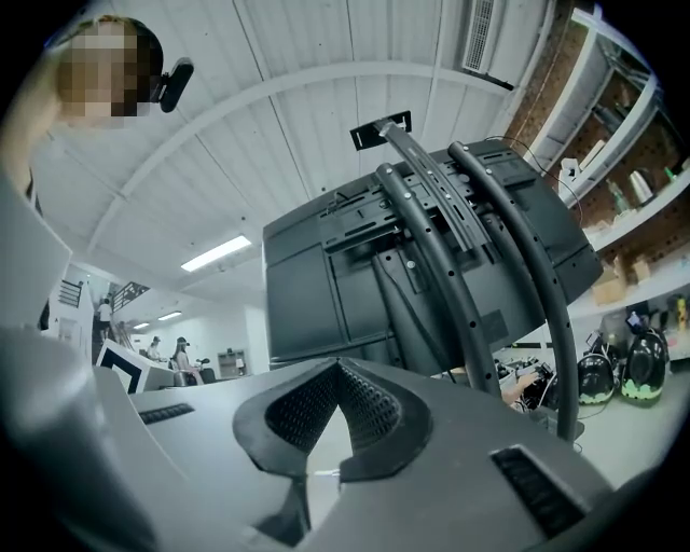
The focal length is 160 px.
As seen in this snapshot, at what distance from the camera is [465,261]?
11.82 inches

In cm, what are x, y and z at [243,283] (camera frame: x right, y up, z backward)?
(-241.7, -16.9, -355.0)

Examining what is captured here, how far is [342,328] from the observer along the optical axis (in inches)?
15.51

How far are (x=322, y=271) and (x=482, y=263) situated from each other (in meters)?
0.402

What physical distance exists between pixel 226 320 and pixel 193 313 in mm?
1313

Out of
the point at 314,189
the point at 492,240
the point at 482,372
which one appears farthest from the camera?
the point at 314,189

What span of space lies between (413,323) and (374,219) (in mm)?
250

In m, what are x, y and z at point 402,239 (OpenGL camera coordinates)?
(0.142, 0.087, -0.374)

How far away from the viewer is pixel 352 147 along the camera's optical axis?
1.473 metres

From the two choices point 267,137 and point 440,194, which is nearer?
point 440,194

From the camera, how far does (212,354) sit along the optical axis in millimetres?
3136

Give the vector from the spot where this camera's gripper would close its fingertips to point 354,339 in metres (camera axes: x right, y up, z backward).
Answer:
(0.032, -0.099, -0.268)

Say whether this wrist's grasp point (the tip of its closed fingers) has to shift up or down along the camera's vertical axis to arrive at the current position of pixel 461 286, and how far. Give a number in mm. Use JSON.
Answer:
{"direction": "up", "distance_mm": 36}

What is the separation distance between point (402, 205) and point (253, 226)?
236.6cm

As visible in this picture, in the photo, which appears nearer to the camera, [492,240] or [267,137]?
[492,240]

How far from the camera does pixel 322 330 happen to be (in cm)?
41.4

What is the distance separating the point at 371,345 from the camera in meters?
0.346

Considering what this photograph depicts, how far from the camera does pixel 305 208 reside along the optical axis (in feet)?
2.039

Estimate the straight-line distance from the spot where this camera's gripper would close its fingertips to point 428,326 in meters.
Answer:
0.269

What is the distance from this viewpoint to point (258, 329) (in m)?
3.802

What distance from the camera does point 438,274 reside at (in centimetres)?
25.4

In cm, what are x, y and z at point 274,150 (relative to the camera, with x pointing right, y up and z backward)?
(-67.6, 122.8, -128.4)

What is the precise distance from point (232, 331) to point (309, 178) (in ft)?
12.338

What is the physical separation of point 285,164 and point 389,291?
1.788m

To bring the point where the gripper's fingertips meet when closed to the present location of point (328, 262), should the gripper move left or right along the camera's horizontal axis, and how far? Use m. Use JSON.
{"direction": "left", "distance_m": 0.038}

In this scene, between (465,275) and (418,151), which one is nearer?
(465,275)

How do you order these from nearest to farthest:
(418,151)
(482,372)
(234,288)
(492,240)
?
(482,372), (492,240), (418,151), (234,288)
